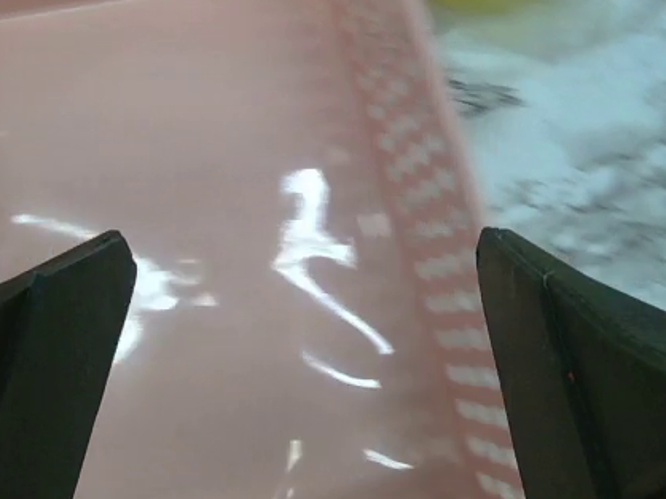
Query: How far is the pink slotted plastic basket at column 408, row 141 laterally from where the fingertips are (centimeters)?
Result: right by 3.9 cm
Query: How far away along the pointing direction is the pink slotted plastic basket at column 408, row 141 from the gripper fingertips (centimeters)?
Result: 9.3 cm
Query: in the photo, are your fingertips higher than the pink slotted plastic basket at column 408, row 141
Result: no
